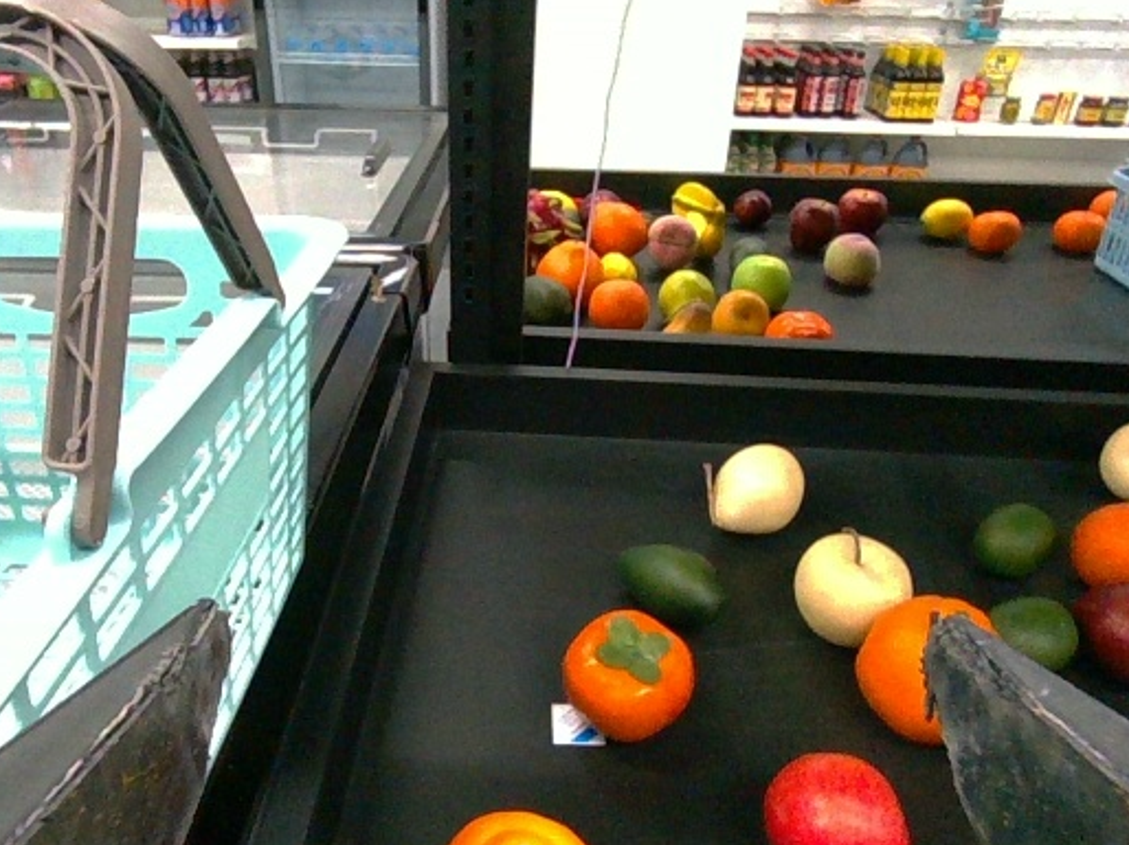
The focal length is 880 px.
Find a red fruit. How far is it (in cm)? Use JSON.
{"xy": [833, 815], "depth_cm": 47.8}
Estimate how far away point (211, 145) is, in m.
0.27
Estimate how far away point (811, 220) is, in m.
1.47
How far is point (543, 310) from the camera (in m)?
1.14
